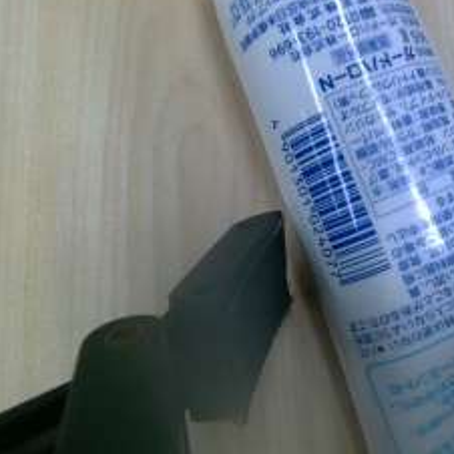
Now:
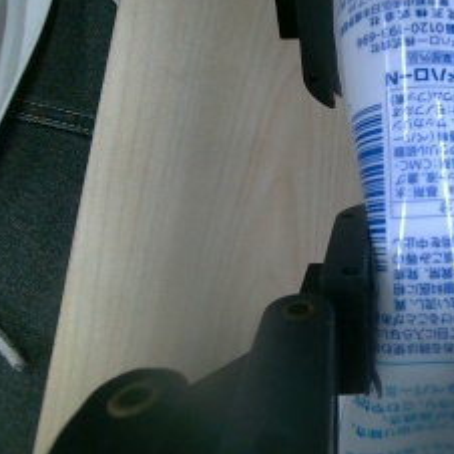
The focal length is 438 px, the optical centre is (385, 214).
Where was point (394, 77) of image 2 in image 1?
moved
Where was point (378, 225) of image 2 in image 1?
moved
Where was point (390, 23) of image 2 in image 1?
moved
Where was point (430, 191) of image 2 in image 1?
moved
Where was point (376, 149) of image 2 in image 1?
moved
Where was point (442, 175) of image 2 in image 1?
moved
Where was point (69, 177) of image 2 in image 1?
out of view
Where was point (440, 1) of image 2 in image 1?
moved
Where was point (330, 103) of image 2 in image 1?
moved
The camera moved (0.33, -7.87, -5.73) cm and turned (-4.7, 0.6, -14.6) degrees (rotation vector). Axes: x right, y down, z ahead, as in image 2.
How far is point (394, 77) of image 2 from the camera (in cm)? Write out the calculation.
Same point in image 1: it moved, so can't triangulate
Estimated depth ≈ 7.1 cm
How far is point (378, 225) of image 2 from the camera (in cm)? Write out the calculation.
Same point in image 1: it moved, so can't triangulate
Estimated depth ≈ 7.5 cm
